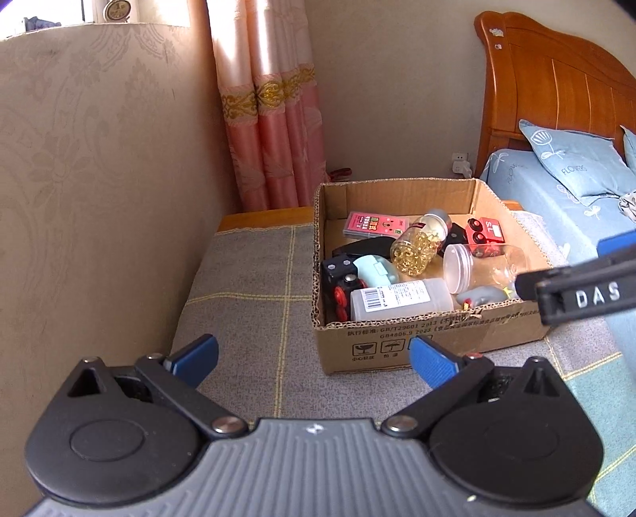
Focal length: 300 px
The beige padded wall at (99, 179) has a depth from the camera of 23cm.
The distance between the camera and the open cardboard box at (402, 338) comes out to 23cm.
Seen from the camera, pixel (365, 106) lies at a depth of 108cm.
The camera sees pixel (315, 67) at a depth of 97cm.
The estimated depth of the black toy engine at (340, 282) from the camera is 27cm.
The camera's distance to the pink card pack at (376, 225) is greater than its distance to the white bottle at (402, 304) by 17cm.
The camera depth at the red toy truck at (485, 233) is 33cm.
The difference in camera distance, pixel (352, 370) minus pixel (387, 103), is -80cm.
